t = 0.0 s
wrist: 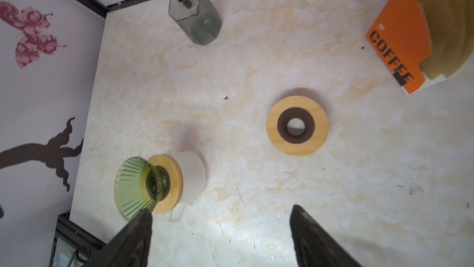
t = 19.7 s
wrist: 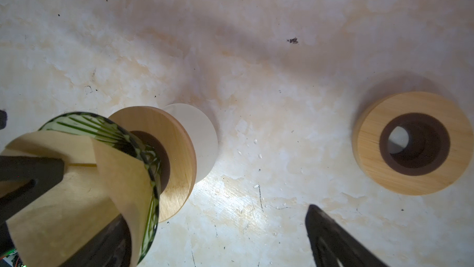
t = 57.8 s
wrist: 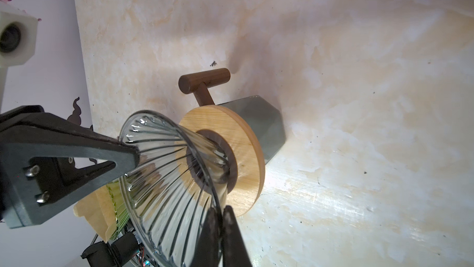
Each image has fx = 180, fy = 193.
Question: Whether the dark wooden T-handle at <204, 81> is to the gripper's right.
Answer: No.

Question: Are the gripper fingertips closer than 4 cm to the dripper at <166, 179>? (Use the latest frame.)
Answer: No.

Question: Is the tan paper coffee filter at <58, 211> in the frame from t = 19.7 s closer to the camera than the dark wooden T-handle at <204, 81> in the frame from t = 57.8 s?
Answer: Yes.

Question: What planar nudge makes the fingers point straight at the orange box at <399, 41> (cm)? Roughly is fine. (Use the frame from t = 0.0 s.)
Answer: Right: 25 cm; up: 7 cm.

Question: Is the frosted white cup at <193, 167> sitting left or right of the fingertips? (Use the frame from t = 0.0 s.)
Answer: Left.

